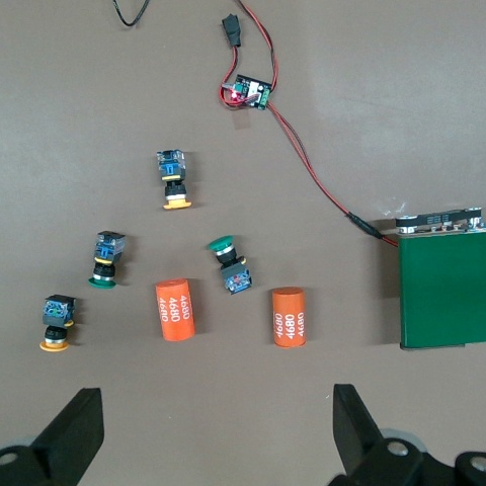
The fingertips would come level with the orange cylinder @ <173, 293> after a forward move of thirty-eight centimetres.
